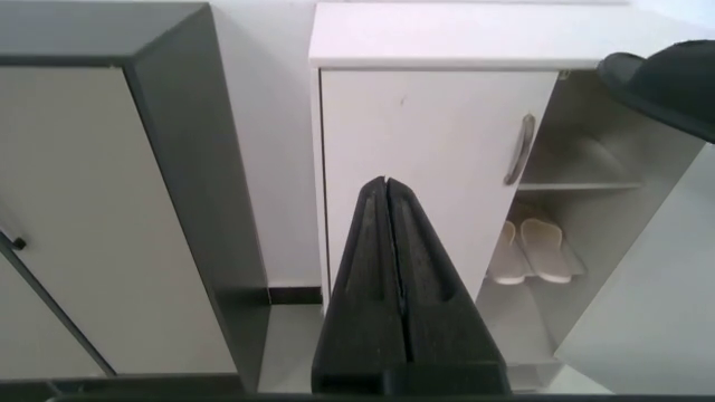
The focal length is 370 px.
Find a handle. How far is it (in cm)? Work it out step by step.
Pixel: (522, 150)
Opposite edges: (510, 184), (532, 115)
Apparent size = √((532 − 510)² + (184 − 115)²) = 72 px
Actual size ≈ 7.7 cm
Distance from the camera = focal length × actual size / apparent size = 370 × 7.7 / 72 = 39.6 cm
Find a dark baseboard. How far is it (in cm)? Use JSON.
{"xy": [306, 295], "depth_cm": 85.7}
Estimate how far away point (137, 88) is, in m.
0.324
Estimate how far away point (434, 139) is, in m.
0.362
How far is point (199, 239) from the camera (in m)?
0.453
